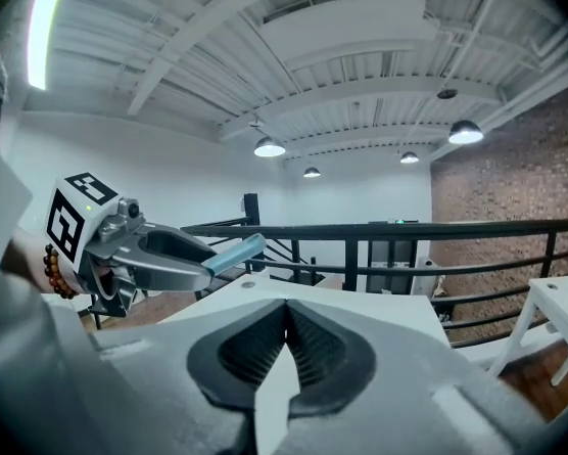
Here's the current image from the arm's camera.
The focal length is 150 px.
- Estimate the camera's range to the spot at <233, 255>. I need it in cm. Roughly is fine. Say it as you would aloud.
- fifteen centimetres
- Depth reading at the point at <363, 285> in cm? Roughly is fine. Say it as you would aloud.
- five hundred sixty-three centimetres
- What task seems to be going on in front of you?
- Someone seems to be using hand-held grippers to handle objects over a white table, with one gripper holding a light blue item.
- the point at <240, 97> vs the point at <361, 181>, which is further away
- the point at <361, 181>
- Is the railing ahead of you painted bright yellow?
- No, the railing is black.
- Which is more close to camera, the point at <196, 276> or the point at <313, 189>?
- the point at <196, 276>
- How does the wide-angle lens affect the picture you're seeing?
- Strong fisheye distortion, with dark corners.
